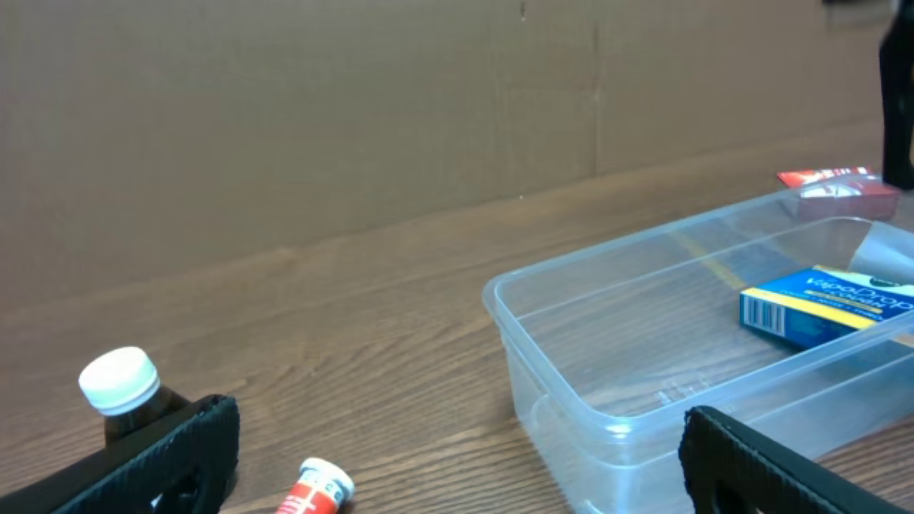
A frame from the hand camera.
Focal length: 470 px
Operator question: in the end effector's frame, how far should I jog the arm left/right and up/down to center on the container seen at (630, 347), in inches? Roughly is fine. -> right 5 inches / down 6 inches
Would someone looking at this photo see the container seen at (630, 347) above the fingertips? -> yes
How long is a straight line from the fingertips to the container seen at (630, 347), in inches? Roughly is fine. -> 11 inches
